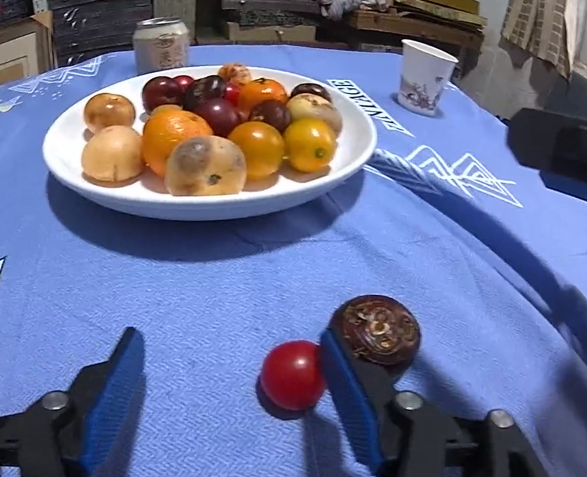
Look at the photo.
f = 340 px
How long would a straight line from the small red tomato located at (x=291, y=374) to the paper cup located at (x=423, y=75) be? 15.0 in
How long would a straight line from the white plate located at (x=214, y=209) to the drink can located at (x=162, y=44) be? 10.3 in
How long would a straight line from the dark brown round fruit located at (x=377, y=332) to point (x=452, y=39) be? 64.0 in
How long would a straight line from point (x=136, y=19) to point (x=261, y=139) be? 47.8 in
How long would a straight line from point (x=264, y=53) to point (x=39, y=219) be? 17.4 in
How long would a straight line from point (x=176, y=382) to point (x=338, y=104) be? 10.3 in
